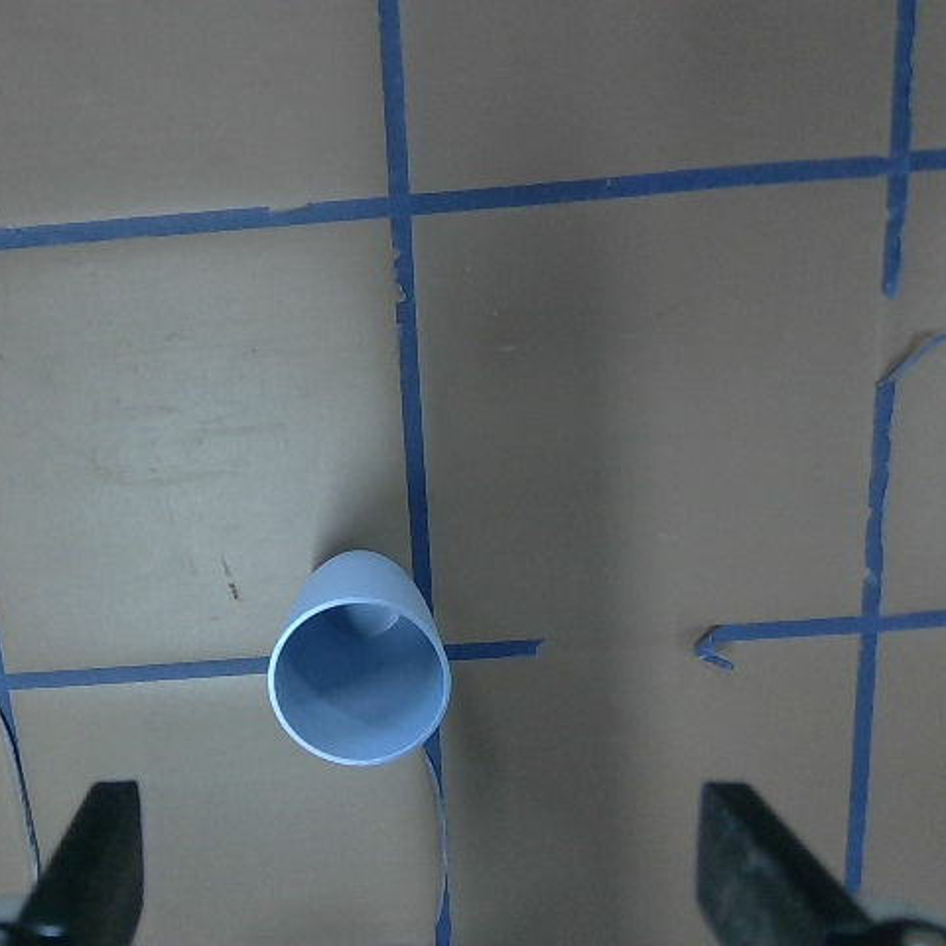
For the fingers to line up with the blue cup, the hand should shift 5 mm to the left.
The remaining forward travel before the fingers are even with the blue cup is 306 mm.
